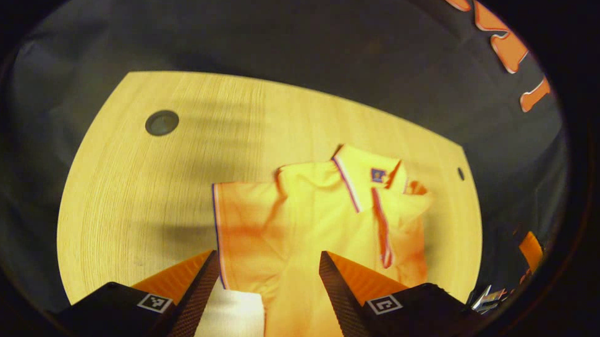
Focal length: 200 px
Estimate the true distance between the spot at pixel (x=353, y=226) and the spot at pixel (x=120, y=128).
Roughly 43.2 centimeters in a straight line.
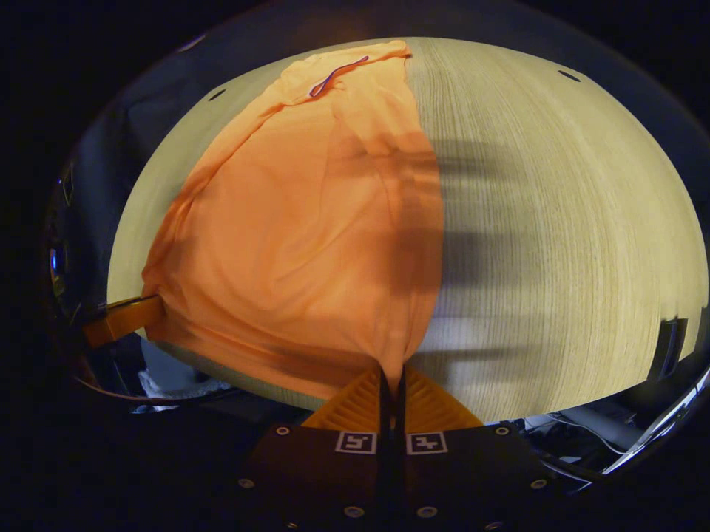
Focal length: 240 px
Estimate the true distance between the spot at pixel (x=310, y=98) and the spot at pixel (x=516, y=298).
Roughly 30.0 centimeters in a straight line.
